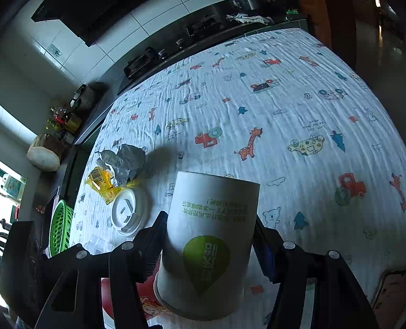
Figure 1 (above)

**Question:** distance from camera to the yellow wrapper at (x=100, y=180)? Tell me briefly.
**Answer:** Roughly 26.7 cm from the viewpoint.

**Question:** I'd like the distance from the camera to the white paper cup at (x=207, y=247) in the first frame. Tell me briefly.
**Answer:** Depth: 7.3 cm.

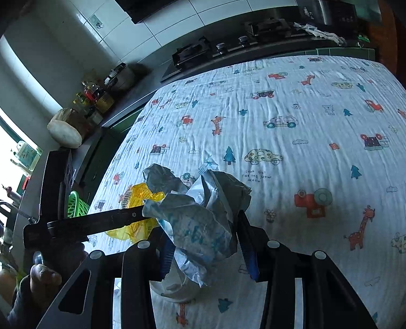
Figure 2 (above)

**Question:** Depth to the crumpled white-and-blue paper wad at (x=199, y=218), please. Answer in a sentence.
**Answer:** The crumpled white-and-blue paper wad at (x=199, y=218) sits about 8.3 cm away.

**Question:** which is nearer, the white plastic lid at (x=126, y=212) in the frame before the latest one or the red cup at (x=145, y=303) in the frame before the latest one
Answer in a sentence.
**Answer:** The red cup sits closer.

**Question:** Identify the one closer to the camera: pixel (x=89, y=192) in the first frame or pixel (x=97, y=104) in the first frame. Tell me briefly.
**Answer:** pixel (x=89, y=192) in the first frame

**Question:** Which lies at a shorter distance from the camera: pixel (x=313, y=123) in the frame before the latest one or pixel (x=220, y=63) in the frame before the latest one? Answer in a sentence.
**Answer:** Pixel (x=313, y=123) in the frame before the latest one is in front.

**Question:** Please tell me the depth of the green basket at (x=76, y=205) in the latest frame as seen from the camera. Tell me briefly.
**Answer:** Roughly 39.5 cm from the viewpoint.

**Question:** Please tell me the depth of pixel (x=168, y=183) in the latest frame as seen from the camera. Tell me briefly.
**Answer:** Looks like 12.1 cm.

